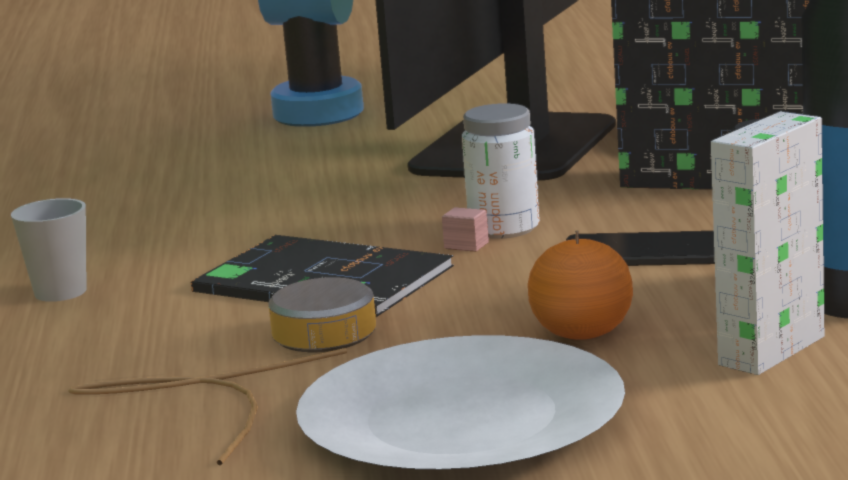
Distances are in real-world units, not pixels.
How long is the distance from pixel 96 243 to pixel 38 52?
2.967ft

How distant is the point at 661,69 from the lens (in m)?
1.819

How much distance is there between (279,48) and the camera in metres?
2.576

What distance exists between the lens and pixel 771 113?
1.799 meters

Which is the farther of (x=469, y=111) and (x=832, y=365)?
(x=469, y=111)

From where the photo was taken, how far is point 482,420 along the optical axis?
136.7 centimetres

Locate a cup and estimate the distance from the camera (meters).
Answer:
[53, 247], 1.668 meters

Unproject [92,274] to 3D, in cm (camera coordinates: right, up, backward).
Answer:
(-30.2, -3.1, -175.2)

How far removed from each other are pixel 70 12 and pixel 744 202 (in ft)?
5.772

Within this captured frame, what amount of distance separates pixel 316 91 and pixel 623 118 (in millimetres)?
465

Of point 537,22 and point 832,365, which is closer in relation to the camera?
point 832,365

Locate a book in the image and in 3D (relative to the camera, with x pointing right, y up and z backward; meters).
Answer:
[322,261], at (-0.090, -0.019, -1.705)

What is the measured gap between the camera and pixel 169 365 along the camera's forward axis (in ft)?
5.005

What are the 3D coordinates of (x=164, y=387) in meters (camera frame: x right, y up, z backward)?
(-0.200, -0.113, -1.480)

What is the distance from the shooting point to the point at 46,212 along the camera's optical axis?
171.6 cm

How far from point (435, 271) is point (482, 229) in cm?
8.2

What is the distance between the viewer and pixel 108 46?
267.4 centimetres

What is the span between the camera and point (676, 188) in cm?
185.4

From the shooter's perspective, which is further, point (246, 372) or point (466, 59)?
point (466, 59)
